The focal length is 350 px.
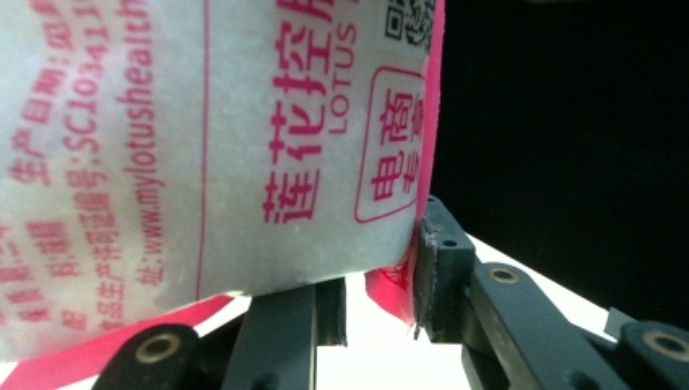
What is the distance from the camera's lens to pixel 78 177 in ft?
0.160

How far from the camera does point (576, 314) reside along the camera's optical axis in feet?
0.882

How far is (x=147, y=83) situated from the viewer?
4.6 cm

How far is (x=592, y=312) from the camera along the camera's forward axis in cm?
27.5

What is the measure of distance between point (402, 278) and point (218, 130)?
57 millimetres

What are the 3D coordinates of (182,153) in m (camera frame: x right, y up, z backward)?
(-0.023, 0.006, -0.051)

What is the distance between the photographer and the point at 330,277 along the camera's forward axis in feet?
0.234

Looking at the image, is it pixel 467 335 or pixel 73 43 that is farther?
pixel 467 335

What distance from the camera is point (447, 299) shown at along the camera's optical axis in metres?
0.077

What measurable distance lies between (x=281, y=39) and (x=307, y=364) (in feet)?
0.152

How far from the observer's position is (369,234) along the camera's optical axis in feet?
0.233

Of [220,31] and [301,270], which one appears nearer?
[220,31]

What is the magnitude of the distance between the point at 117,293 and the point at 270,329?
1.02 inches

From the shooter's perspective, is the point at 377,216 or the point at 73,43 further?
the point at 377,216

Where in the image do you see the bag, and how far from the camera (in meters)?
(202, 147), 0.051 meters

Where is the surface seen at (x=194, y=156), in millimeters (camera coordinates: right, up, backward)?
(-22, 6, -51)

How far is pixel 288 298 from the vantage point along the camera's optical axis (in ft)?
0.214
